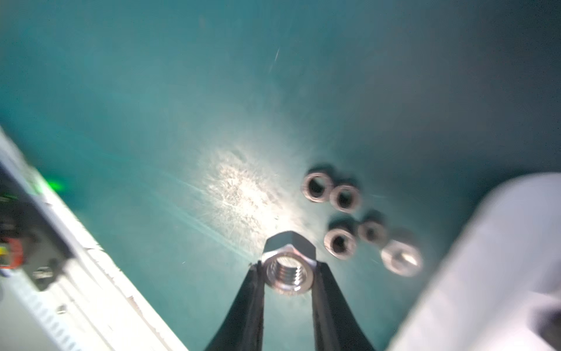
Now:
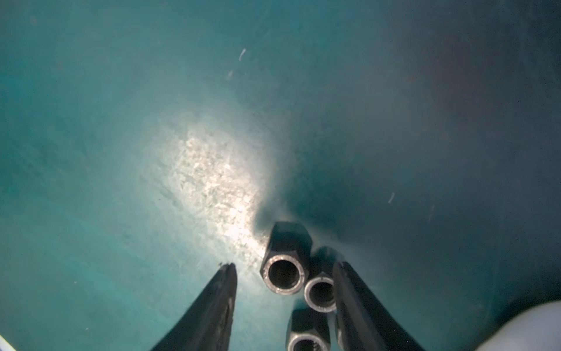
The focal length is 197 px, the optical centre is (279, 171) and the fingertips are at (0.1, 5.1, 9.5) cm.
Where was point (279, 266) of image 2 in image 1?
[313, 183]
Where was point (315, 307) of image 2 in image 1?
[342, 209]
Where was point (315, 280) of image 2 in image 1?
[339, 190]
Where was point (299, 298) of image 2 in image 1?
[330, 205]
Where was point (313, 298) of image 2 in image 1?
[339, 203]
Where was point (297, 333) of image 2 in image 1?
[333, 231]
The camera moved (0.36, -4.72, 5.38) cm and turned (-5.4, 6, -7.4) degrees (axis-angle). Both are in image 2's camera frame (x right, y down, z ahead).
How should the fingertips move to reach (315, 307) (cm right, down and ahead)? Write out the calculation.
Same point in image 1: (342, 209)
Lens distortion: small
With the camera's turn undone = (342, 209) rotated by (5.4, -6, 7.4) degrees = (315, 195)
Disparity in y = 195 - 307 = -112 px
Pixels from centre = 195 - 171 = 24 px
Depth = (focal length * move down - pixels from centre * move ahead) / disparity = (197 * (-4.72) - 24 * 5.38) / (-112) = (-929.84 - 129.12) / (-112) = -1058.96 / (-112) = 9.5 cm
Right of the camera ~ 1.7 cm
Down from the camera ~ 6.1 cm
Offset = (right, down, depth) - fingertips = (1.7, 6.1, 9.5) - (0.1, 5.1, 9.5) = (1.6, 1.0, 0.0) cm
Between the fingers? yes
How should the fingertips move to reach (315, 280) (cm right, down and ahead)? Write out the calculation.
Same point in image 1: (339, 190)
Lens distortion: small
With the camera's turn undone = (339, 190) rotated by (5.4, -6, 7.4) degrees = (315, 177)
Disparity in y = 177 - 280 = -103 px
Pixels from centre = 177 - 171 = 6 px
Depth = (focal length * move down - pixels from centre * move ahead) / disparity = (197 * (-4.72) - 6 * 5.38) / (-103) = (-929.84 - 32.28) / (-103) = -962.12 / (-103) = 9.3 cm
Right of the camera ~ 1.7 cm
Down from the camera ~ 4.8 cm
Offset = (right, down, depth) - fingertips = (1.7, 4.8, 9.3) - (0.1, 5.1, 9.5) = (1.6, -0.3, -0.2) cm
Between the fingers? yes
